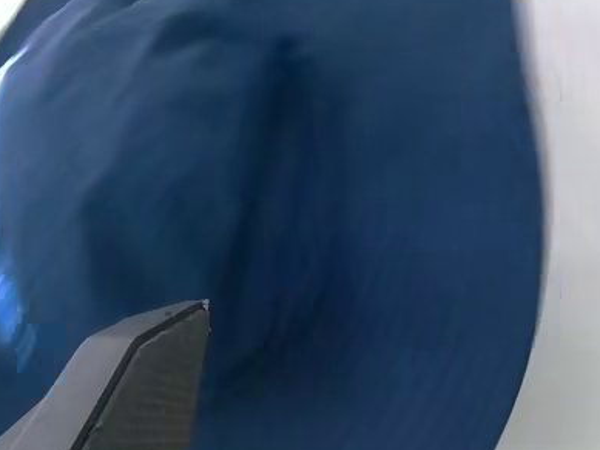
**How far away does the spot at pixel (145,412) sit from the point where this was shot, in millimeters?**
76

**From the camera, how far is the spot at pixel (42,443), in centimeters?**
6.3

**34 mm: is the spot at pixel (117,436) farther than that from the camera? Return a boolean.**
true

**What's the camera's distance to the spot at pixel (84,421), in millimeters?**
65

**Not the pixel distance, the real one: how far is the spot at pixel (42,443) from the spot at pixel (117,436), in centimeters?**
0.8

